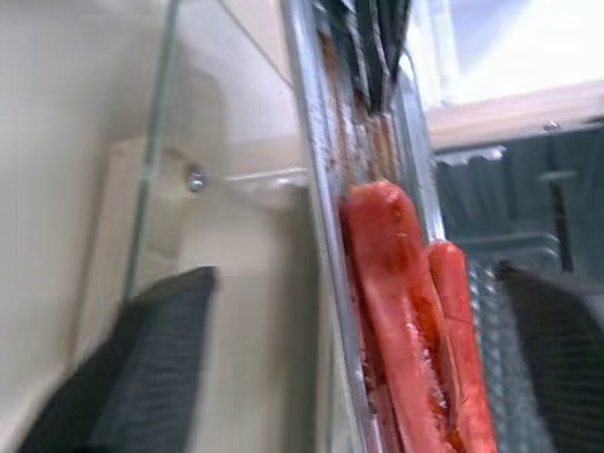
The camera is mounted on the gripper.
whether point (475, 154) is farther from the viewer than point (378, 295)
Yes.
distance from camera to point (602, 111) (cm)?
About 24.3 centimetres.
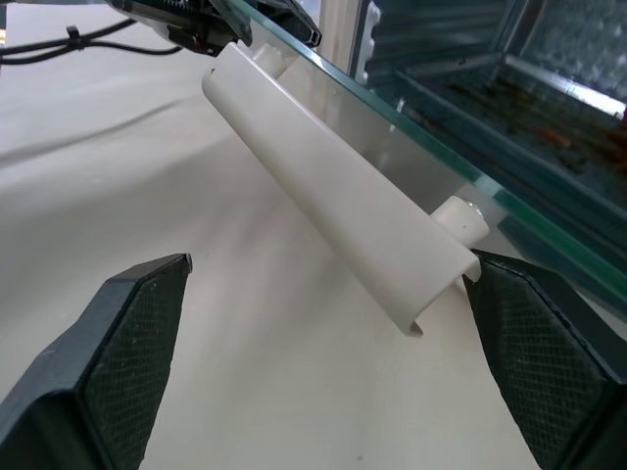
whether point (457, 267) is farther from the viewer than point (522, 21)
No.
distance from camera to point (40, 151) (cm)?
About 28.2 centimetres.
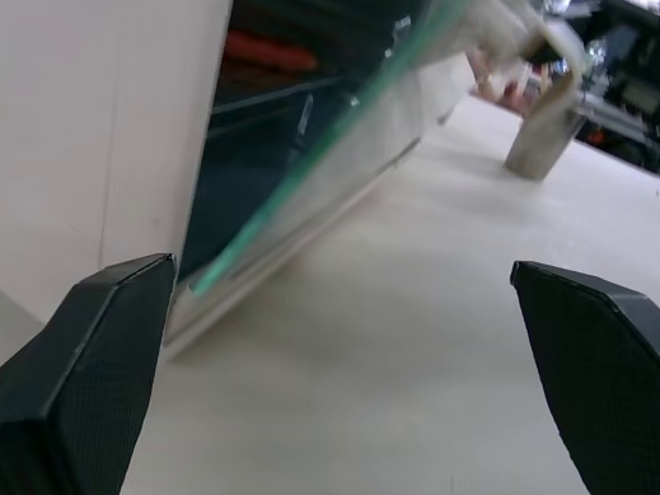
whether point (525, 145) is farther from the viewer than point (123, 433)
Yes.
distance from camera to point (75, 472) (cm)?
About 5.9 centimetres.
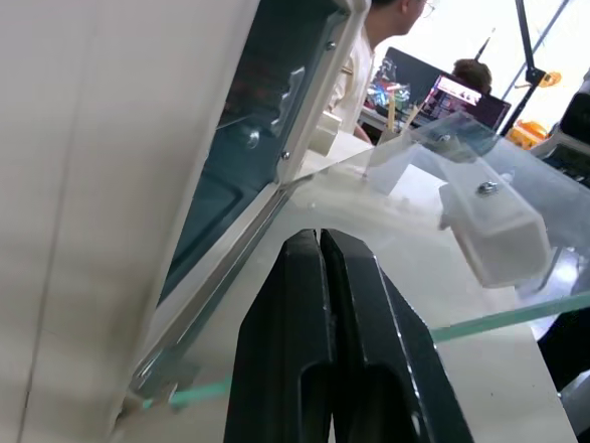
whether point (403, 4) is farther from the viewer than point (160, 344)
Yes.
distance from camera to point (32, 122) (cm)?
About 7.6 centimetres.
